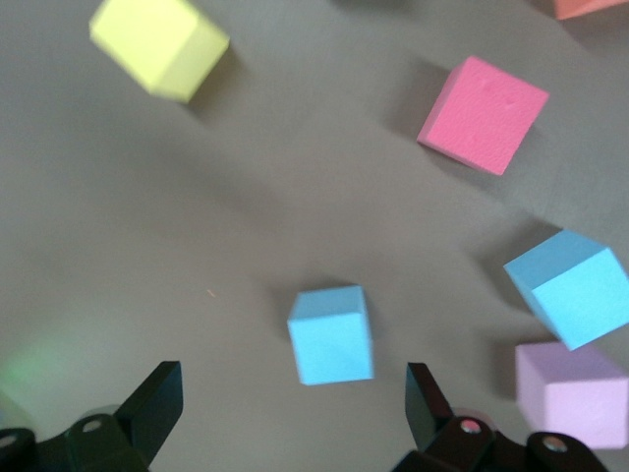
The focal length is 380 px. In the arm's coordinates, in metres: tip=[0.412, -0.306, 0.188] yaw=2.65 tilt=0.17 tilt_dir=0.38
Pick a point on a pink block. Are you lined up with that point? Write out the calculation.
Pink block: pixel (482, 117)
Going straight down, the gripper lands at: (329, 260)
Offset right in the image ≈ 0.111 m
Offset up in the image ≈ 0.119 m
Image right, in the arm's axes = (cos(yaw), sin(yaw)) = (cos(2.65), sin(2.65)) = (-0.882, 0.472)
Image up, in the arm's axes = (-sin(yaw), cos(yaw)) = (-0.472, -0.882)
Move = offset right × image right + offset up × image up = 0.111 × (-0.882, 0.472) + 0.119 × (-0.472, -0.882) = (-0.154, -0.053) m
Target = tip + move = (0.412, -0.306) + (-0.154, -0.053) = (0.258, -0.359) m
Length of the move = √((-0.154)² + (-0.053)²) = 0.163 m
Lined up (within 0.02 m)? 0.163 ≥ 0.02, so no
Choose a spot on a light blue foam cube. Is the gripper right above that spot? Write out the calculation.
Light blue foam cube: pixel (571, 279)
Going straight down, the gripper lands at: (329, 260)
Offset right in the image ≈ 0.182 m
Offset up in the image ≈ 0.004 m
Image right, in the arm's axes = (cos(yaw), sin(yaw)) = (cos(2.65), sin(2.65)) = (-0.882, 0.472)
Image up, in the arm's axes = (-sin(yaw), cos(yaw)) = (-0.472, -0.882)
Move = offset right × image right + offset up × image up = 0.182 × (-0.882, 0.472) + 0.004 × (-0.472, -0.882) = (-0.162, 0.082) m
Target = tip + move = (0.412, -0.306) + (-0.162, 0.082) = (0.250, -0.224) m
Length of the move = √((-0.162)² + 0.082²) = 0.182 m
Lined up (within 0.02 m)? 0.182 ≥ 0.02, so no
